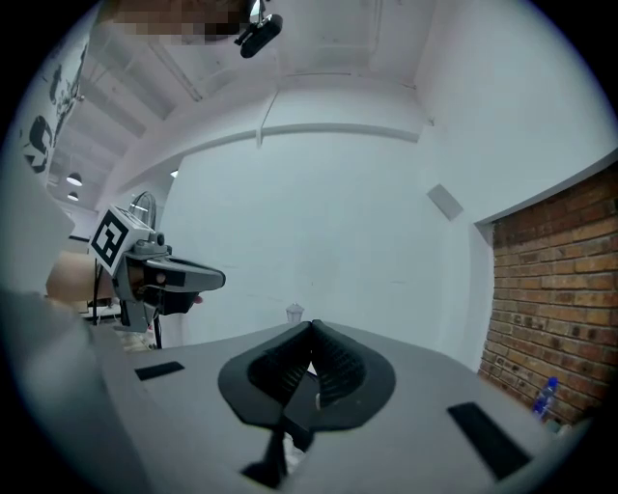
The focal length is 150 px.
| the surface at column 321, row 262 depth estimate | 88.3 cm |
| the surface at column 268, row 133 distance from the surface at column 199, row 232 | 107.2 cm |
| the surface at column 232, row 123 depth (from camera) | 119.2 cm |
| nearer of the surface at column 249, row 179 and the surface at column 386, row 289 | the surface at column 386, row 289 |
